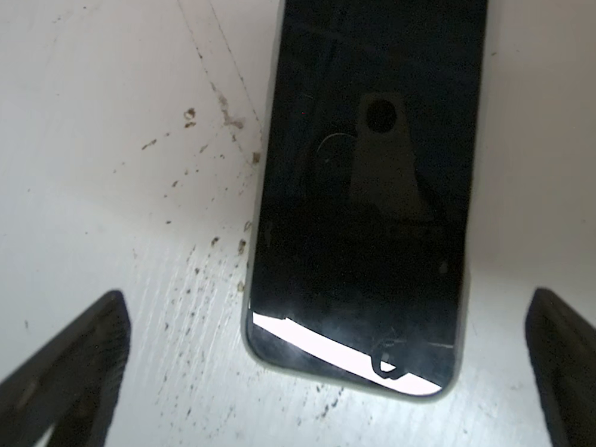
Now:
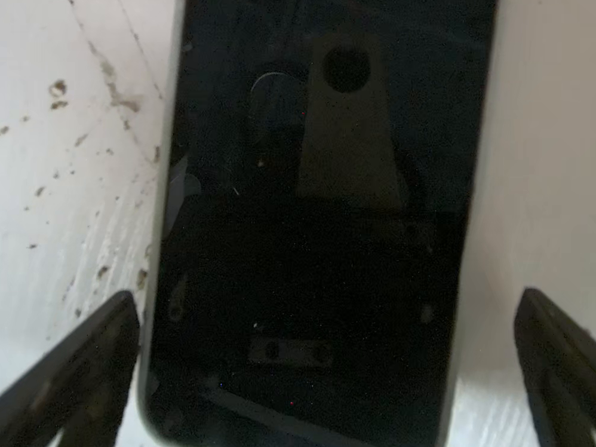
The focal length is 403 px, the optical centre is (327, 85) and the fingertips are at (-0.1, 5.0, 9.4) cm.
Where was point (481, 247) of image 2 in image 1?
[478, 224]
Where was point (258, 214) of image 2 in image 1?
[321, 216]
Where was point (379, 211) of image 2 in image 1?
[406, 218]
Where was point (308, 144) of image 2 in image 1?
[356, 171]
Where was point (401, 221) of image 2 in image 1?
[421, 226]
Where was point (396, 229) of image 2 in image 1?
[417, 231]
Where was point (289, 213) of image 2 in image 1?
[342, 216]
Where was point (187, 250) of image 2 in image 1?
[271, 236]
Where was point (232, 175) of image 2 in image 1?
[304, 183]
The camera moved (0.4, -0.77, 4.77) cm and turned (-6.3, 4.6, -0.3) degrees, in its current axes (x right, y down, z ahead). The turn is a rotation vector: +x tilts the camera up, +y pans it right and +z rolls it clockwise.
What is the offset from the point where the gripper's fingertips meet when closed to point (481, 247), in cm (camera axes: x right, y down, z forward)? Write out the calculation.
Match in image 1: (478, 224)
Lens distortion: small
With the camera's turn undone = (478, 224) rotated by (6.3, -4.6, 0.3) degrees = (438, 174)
Disparity in y = 174 − 247 = -73 px
Pixels from centre = 174 − 85 = 89 px
Depth = (focal length × move down − pixels from centre × move ahead) ÷ disparity = (403 × (-0.77) − 89 × 4.77) ÷ (-73) = (-310.31 − 424.53) ÷ (-73) = -734.84 ÷ (-73) = 10.1 cm
Right of the camera ≈ 3.9 cm
Down from the camera ≈ 3.8 cm
From the fingertips = (right, down, depth) − fingertips = (3.9, 3.8, 10.1) − (-0.1, 5.0, 9.4) = (4.0, -1.2, 0.7) cm
Between the fingers? maybe
